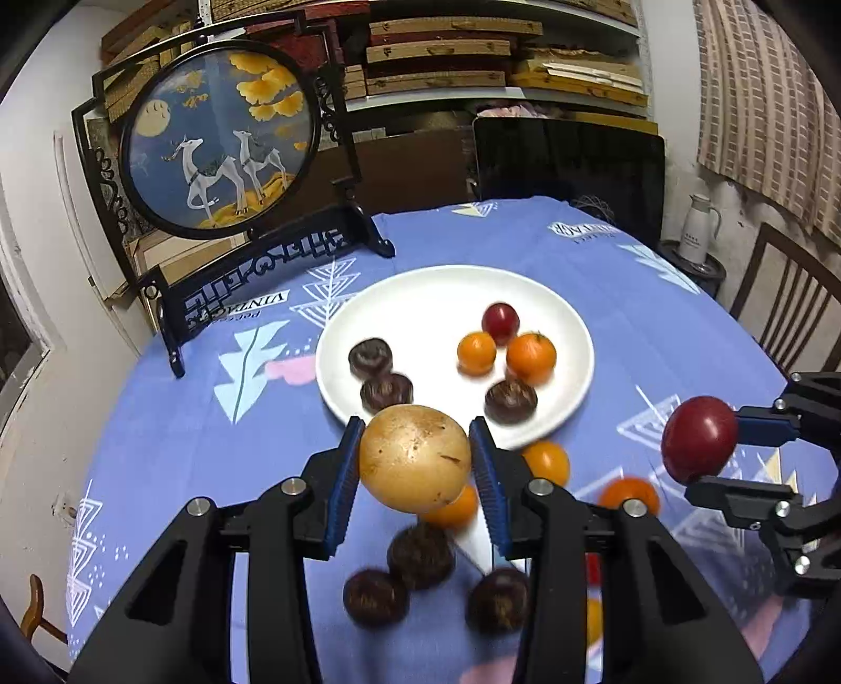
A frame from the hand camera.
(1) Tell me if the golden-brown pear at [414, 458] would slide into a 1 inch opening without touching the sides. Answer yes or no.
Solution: no
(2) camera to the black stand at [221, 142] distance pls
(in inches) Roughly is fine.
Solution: approx. 13 inches
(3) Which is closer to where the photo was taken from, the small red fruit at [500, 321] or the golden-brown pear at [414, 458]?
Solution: the golden-brown pear
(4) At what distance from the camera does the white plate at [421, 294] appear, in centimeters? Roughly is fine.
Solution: approx. 38 centimeters
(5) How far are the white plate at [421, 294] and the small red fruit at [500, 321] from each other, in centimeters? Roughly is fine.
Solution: approx. 12 centimeters
